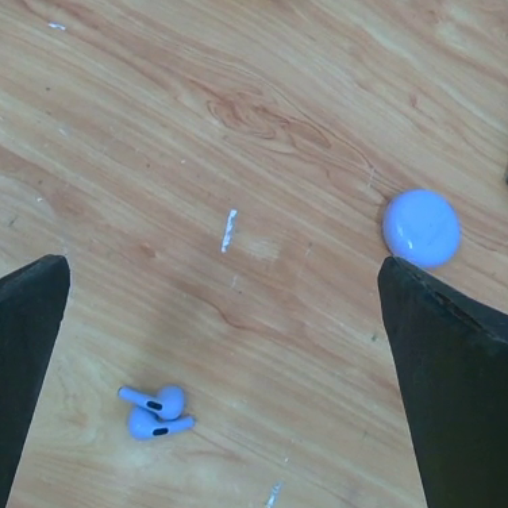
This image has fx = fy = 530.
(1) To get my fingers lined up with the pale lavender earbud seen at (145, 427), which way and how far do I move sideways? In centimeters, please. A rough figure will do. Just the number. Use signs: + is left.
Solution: 4
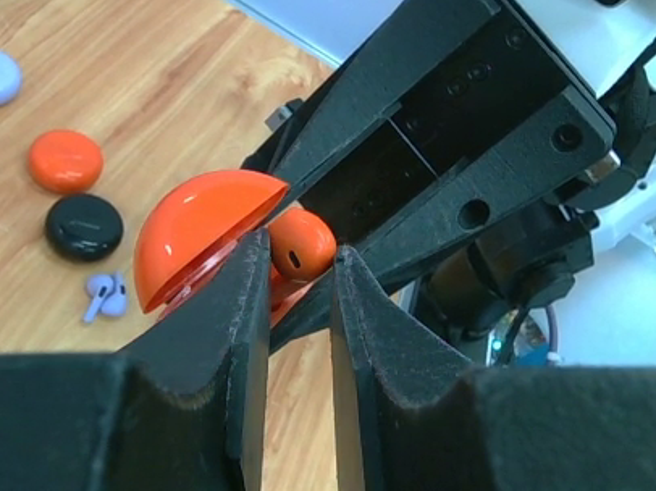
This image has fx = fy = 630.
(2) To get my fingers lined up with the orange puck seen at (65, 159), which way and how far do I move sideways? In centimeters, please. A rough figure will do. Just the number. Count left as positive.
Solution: 17
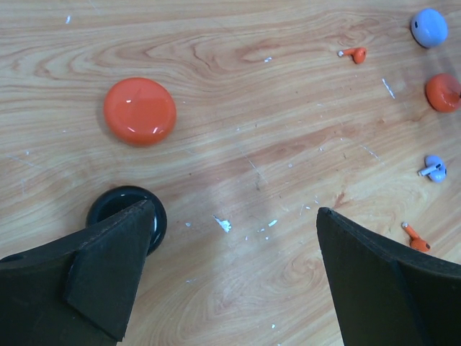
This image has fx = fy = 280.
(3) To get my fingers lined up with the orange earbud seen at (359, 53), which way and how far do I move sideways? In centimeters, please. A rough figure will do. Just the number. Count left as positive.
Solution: -13
